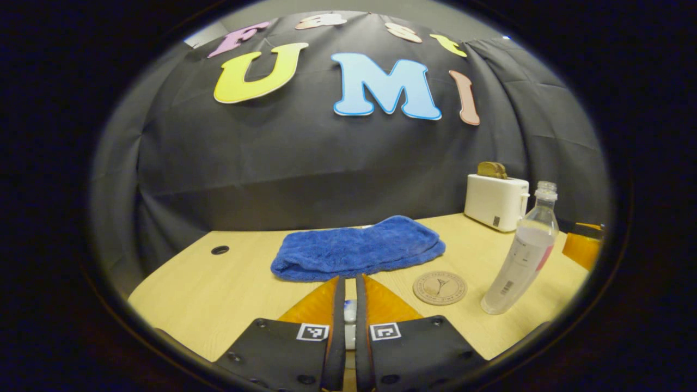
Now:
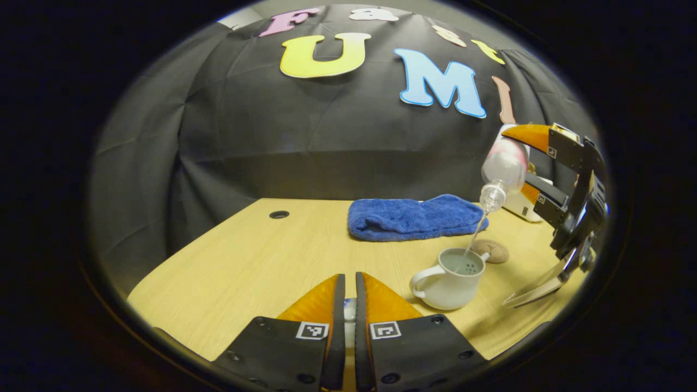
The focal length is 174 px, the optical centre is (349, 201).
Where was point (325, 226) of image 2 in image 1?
[255, 263]
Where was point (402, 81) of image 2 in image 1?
[338, 91]
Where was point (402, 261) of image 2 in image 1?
hidden
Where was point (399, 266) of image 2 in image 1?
hidden
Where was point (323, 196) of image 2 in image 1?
[265, 227]
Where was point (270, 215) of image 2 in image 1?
[212, 251]
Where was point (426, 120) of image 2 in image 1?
[366, 131]
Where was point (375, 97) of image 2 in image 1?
[307, 113]
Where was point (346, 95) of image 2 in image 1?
[277, 116]
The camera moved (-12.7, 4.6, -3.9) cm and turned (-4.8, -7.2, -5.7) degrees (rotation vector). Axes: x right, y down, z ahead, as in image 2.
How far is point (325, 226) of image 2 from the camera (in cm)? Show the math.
Same point in image 1: (255, 263)
Lens distortion: too large to triangulate
Depth by eye ≈ 40.7 cm
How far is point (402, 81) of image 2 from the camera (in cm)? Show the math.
Same point in image 1: (338, 91)
Lens distortion: too large to triangulate
Depth by eye ≈ 45.5 cm
